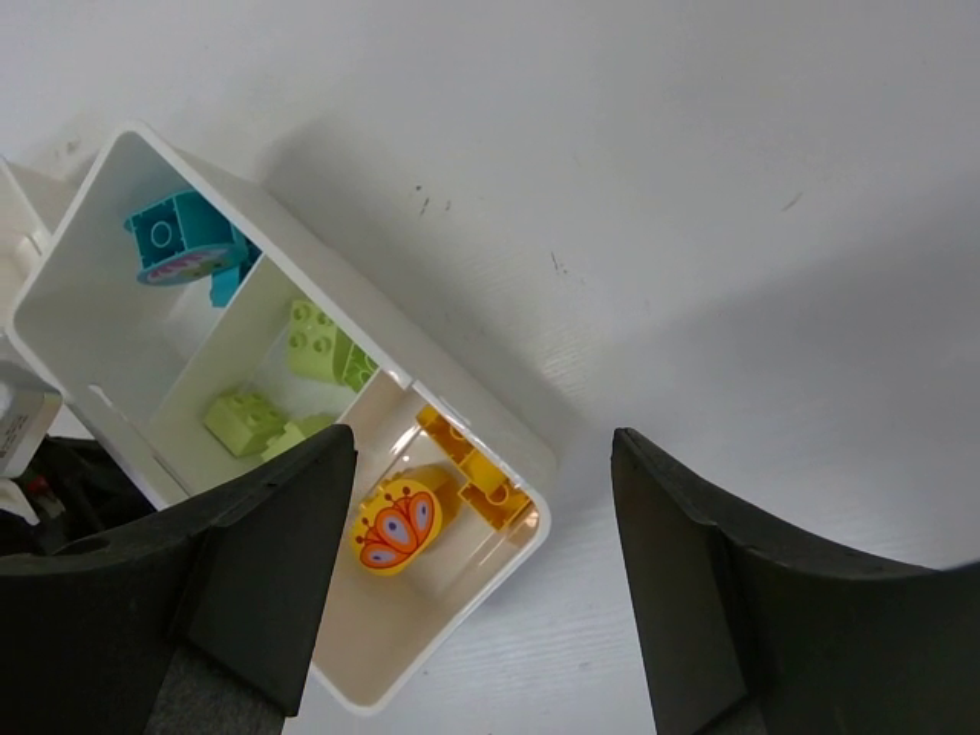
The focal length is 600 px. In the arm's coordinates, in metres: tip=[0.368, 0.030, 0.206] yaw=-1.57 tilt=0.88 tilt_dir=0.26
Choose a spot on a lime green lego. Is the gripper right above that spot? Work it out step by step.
Lime green lego: at (242, 420)
Going straight down, the gripper lands at: (597, 389)
Error right in the picture ≈ -0.204 m
Error up in the picture ≈ -0.022 m
Picture right, in the arm's axes = (cos(yaw), sin(yaw)) = (cos(-1.57), sin(-1.57)) = (0.001, -1.000)
Picture up, in the arm's axes = (-sin(yaw), cos(yaw)) = (1.000, 0.001)
Move = error right × picture right + error up × picture up = -0.204 × (0.001, -1.000) + (-0.022) × (1.000, 0.001) = (-0.022, 0.204) m
New position = tip + move = (0.368, 0.030) + (-0.022, 0.204) = (0.346, 0.234) m
Length of the move = √((-0.022)² + 0.204²) = 0.205 m
Lined up (within 0.02 m)? 0.205 ≥ 0.02, so no
